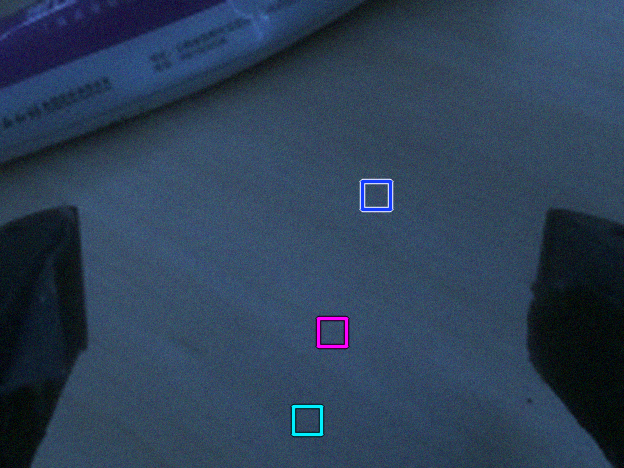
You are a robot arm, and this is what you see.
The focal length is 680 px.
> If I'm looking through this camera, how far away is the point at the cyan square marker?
Approximately 13.3 centimetres.
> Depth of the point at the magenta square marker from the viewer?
That's 14.2 centimetres.
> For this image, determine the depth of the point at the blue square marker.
It's roughly 15.9 centimetres from the lens.
